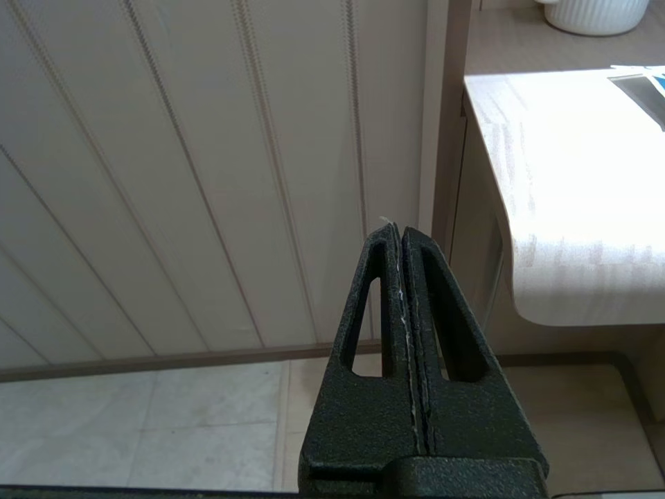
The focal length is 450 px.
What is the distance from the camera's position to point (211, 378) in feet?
3.774

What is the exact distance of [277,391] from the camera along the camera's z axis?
1.101 m

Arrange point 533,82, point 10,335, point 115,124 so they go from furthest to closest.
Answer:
point 10,335 > point 115,124 > point 533,82

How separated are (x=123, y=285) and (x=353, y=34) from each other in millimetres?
680

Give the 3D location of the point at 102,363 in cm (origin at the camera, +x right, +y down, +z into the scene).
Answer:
(-59.3, 29.6, 119.2)

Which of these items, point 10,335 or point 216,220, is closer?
point 216,220

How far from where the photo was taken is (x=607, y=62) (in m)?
0.434

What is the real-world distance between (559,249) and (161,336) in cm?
99.3

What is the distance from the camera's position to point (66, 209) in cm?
76.8

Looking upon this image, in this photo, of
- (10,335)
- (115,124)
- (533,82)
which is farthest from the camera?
(10,335)

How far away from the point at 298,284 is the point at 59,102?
1.618 ft

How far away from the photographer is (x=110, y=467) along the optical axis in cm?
105.9

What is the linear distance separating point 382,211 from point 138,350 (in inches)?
29.83

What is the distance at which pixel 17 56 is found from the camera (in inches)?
22.38

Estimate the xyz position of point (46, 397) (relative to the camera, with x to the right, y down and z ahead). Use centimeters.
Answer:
(-73.5, 38.2, 118.9)

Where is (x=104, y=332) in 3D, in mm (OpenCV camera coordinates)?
(-529, 193, 1073)

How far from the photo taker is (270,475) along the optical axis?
983 mm

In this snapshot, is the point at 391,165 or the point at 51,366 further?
the point at 51,366

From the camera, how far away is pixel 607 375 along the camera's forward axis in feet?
3.360

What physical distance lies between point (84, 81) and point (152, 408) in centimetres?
82.3

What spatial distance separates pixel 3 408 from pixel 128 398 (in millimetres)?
329

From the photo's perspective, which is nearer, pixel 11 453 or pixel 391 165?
pixel 391 165

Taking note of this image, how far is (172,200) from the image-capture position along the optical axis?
74.2 cm
